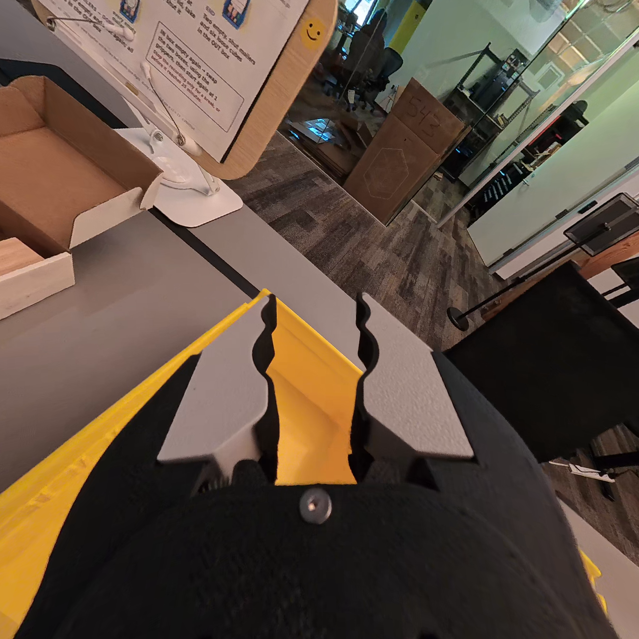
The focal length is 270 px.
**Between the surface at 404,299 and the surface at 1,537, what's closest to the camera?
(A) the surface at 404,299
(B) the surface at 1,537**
(B) the surface at 1,537

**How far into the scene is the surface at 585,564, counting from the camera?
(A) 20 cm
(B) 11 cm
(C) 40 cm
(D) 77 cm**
(C) 40 cm

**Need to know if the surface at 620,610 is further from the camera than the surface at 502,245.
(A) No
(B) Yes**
(A) No

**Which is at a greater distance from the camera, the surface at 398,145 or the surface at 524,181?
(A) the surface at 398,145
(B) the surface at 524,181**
(B) the surface at 524,181

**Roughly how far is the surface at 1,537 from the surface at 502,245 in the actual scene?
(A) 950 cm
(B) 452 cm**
(B) 452 cm

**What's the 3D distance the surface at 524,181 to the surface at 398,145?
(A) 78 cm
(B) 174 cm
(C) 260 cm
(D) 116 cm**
(C) 260 cm

